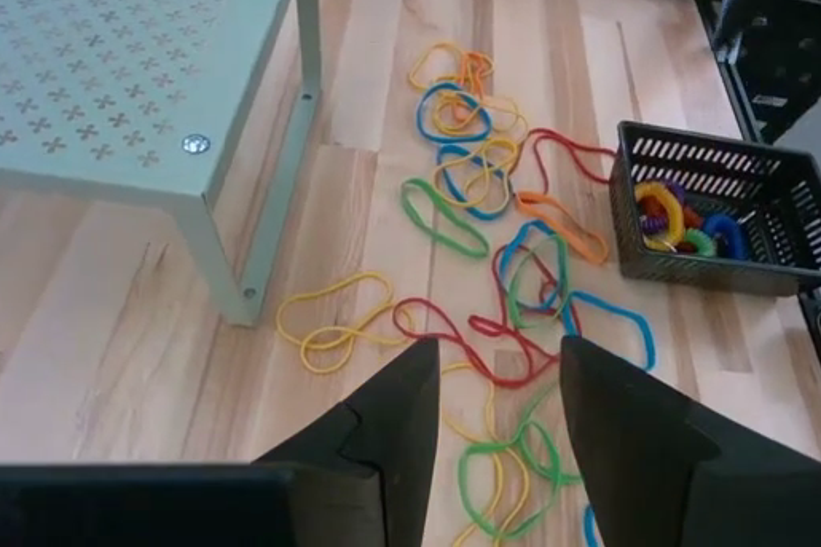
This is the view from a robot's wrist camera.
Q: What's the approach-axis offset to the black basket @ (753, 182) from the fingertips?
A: about 300 mm
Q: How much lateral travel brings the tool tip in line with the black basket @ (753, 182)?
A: 218 mm right
